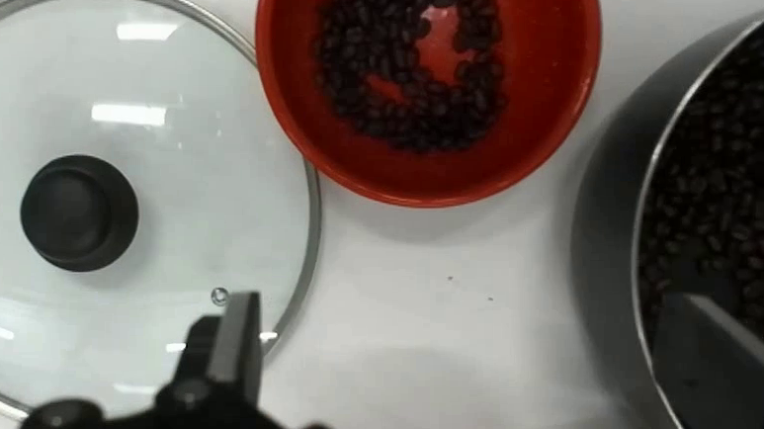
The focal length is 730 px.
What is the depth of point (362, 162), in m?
0.366
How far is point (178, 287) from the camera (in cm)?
40.2
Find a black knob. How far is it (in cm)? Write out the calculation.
Position in the image: (79, 205)
Opposite edges: (31, 181), (128, 245)
Apparent size = sqrt((128 - 31)^2 + (245 - 181)^2) = 116 px
Physical size: about 5.5 cm
Depth = focal length * physical size / apparent size = 730 * 5.5 / 116 = 34.6 cm
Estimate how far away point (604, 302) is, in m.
0.327
